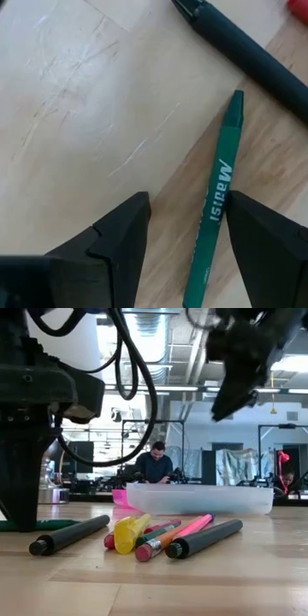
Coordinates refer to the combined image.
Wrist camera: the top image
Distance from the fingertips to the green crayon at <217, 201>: 1.9 centimeters.
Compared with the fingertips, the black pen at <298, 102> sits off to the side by 3.4 centimeters to the right.
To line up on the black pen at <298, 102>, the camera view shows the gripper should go up.
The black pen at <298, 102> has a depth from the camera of 8.9 centimeters.
